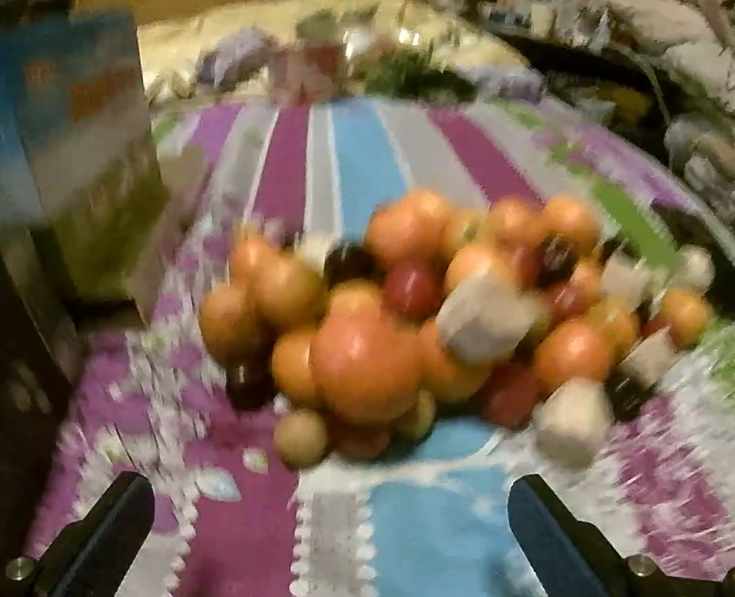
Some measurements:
Query: distance camera the spot at (281,229)
Tell me briefly.
Result: The camera is 311 mm from the spot at (281,229).
Query: Range to the spot at (371,481)? Tell me briefly.
Result: Around 167 mm.
Query: Depth order question: does the spot at (160,151) come after the spot at (476,542) going away from the camera?
Result: Yes
Query: Is the gap between the camera and the spot at (85,479) smaller than 300 mm?
Result: Yes
Query: How far is the spot at (529,491) from where the picture was taken? Tell me briefly.
Result: Looks like 95 mm.
Query: Range to the spot at (490,456)? Tell me briefly.
Result: Close to 173 mm.
Query: how far away is the spot at (476,542) from the spot at (371,481)
Tell me briefly.
Result: That's roughly 52 mm.
Query: Compute the norm of the vector from the spot at (490,456) to the spot at (529,491). Tell me briefly.
Result: ~82 mm
